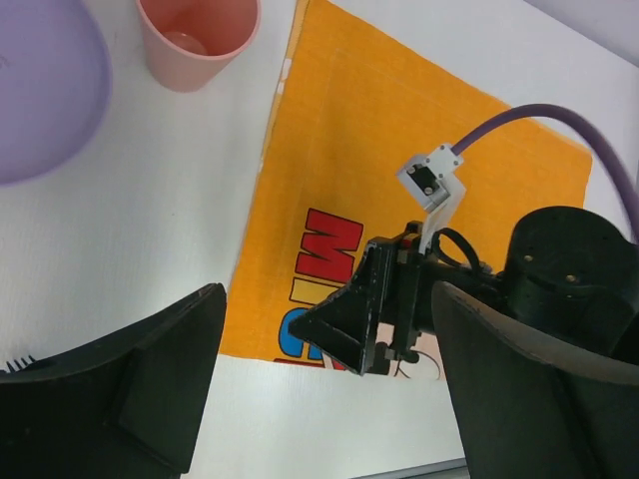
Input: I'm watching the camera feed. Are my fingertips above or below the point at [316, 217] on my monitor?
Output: below
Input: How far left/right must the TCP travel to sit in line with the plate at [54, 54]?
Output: 9.4 inches left
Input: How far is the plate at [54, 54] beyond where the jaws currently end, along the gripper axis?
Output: 10.1 inches
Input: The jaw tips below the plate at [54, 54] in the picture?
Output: yes
